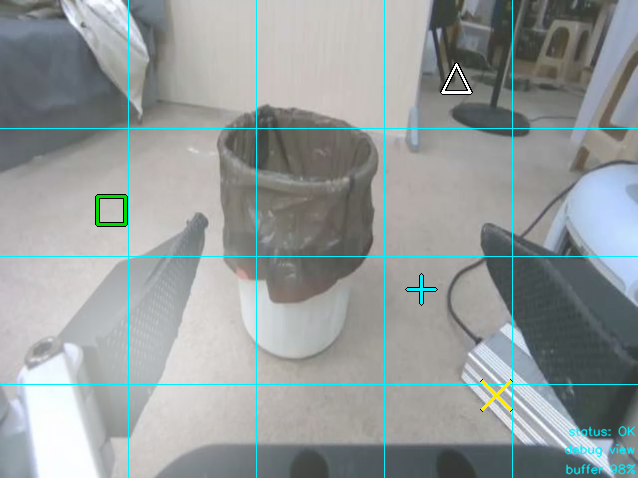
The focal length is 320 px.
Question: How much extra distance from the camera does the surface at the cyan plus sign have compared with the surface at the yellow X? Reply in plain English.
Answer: The depth of the surface at the cyan plus sign minus the depth of the surface at the yellow X comes out to 21.9 centimetres.

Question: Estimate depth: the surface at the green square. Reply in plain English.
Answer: Relative to the camera, the surface at the green square sits at a depth of 79.8 centimetres.

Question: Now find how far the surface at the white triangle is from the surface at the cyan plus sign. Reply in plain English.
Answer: Between the surface at the cyan plus sign and the surface at the white triangle, the distance is 243.7 centimetres.

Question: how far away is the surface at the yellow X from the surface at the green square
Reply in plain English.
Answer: The distance of the surface at the green square from the surface at the yellow X is about 87.4 centimetres.

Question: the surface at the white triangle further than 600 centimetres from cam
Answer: no

